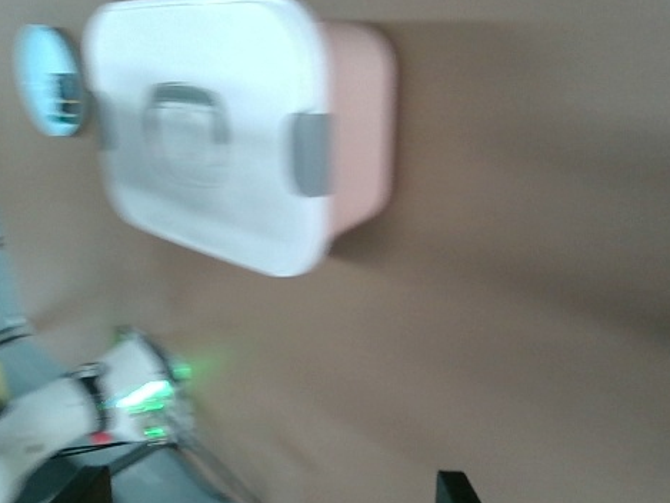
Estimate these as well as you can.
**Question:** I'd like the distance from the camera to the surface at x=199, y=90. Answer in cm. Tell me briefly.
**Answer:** The surface at x=199, y=90 has a depth from the camera of 49.8 cm.

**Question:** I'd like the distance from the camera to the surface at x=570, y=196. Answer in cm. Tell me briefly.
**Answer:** The surface at x=570, y=196 has a depth from the camera of 47.1 cm.

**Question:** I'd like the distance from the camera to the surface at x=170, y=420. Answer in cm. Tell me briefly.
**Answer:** The surface at x=170, y=420 has a depth from the camera of 104.3 cm.

